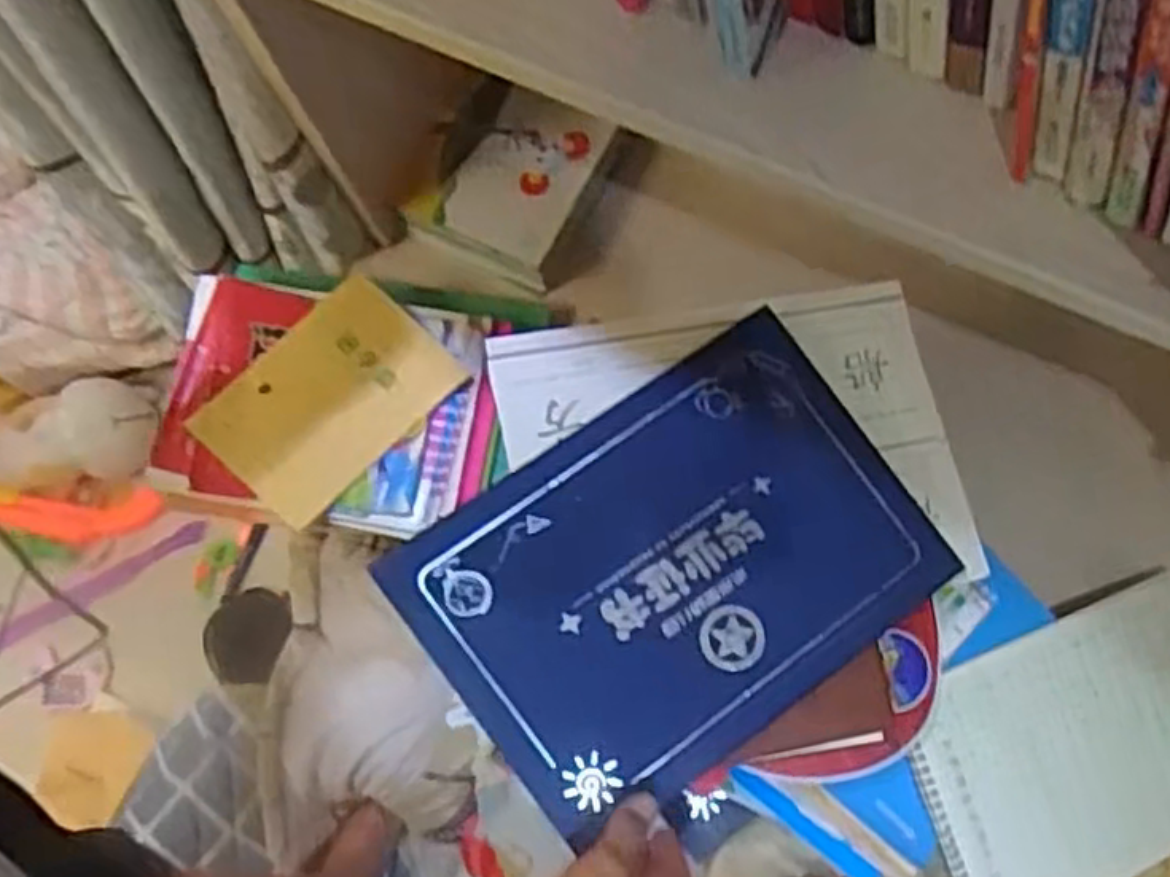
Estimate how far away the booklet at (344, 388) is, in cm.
82.5
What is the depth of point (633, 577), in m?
0.678
